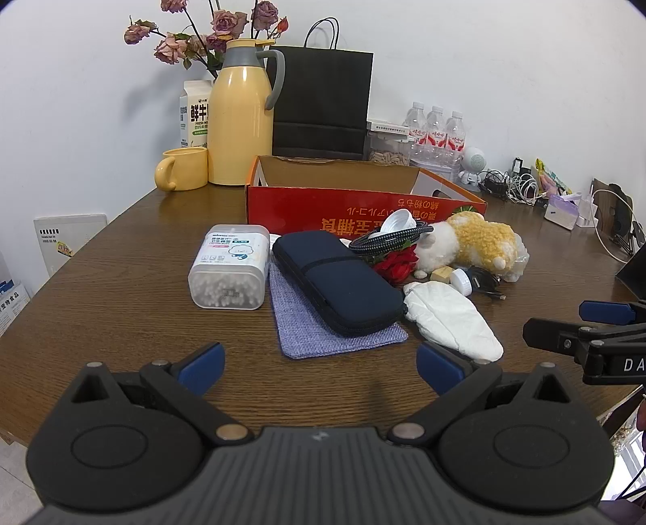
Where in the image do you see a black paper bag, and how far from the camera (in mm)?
(323,101), 641 mm

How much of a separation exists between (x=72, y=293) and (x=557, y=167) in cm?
137.5

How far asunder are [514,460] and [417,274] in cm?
28.3

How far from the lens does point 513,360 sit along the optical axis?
21.5cm

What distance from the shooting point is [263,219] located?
1.127 feet

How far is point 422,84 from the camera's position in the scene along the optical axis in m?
0.715

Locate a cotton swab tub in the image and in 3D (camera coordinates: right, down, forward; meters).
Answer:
[230, 267], at (-0.072, -0.002, 0.233)

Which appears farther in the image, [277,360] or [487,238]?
[487,238]

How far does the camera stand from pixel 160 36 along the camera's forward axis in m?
0.577

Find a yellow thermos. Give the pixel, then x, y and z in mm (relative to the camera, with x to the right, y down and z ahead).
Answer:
(240, 117), at (-155, -293, 515)

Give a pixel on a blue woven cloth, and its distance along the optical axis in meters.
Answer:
(323,331), 0.228 meters

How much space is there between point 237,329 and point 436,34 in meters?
0.925

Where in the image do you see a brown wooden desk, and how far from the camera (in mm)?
(121, 291), 253 mm

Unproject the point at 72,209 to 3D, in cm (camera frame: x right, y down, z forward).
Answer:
(-90.4, -21.8, 80.0)

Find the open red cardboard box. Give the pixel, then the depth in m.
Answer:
(363, 202), 0.350 m

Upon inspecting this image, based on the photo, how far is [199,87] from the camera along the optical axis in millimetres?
554

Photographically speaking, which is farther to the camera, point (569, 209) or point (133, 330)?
point (569, 209)

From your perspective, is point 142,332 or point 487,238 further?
point 487,238

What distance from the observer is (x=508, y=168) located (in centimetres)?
84.9

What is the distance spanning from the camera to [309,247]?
0.940 feet

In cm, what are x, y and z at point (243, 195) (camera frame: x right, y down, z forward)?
(-14.3, -13.6, 53.1)

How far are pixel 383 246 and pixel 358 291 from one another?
0.200 ft

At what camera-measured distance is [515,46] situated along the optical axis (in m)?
0.623
